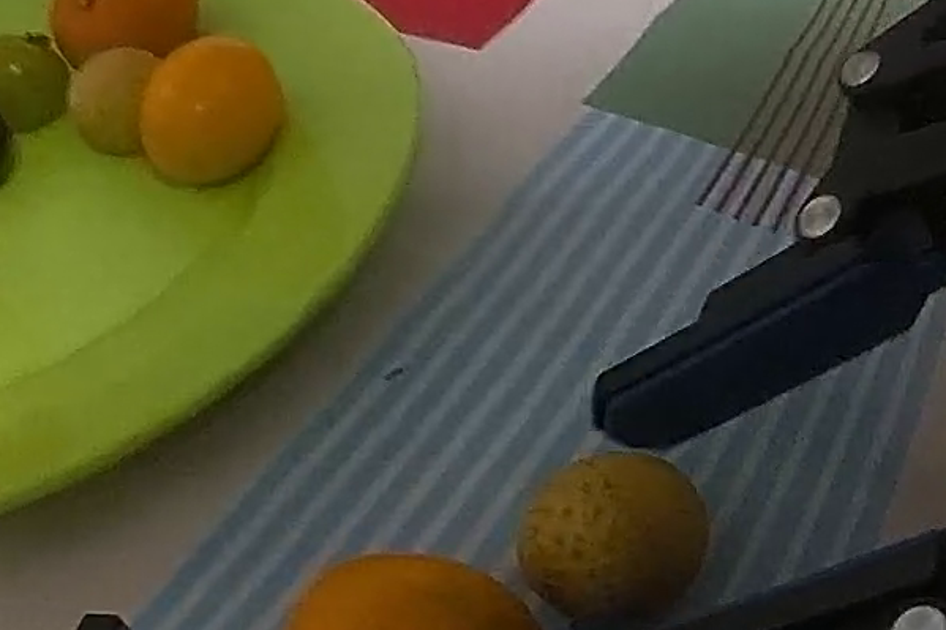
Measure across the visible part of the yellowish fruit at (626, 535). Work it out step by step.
Actual span ≈ 2.8 cm
Edge pixels: (515, 535), (709, 535)
Apparent span = 709 − 515 = 194 px
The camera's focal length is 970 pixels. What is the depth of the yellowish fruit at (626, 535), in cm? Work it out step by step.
Depth = focal length × actual span ÷ apparent span = 970 × 2.8 ÷ 194 = 14.0 cm
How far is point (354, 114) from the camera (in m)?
0.21
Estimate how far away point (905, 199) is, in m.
0.11
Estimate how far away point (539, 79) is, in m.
0.24
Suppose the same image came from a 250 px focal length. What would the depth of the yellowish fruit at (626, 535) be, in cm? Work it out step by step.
Depth = focal length × actual span ÷ apparent span = 250 × 2.8 ÷ 194 = 3.6 cm
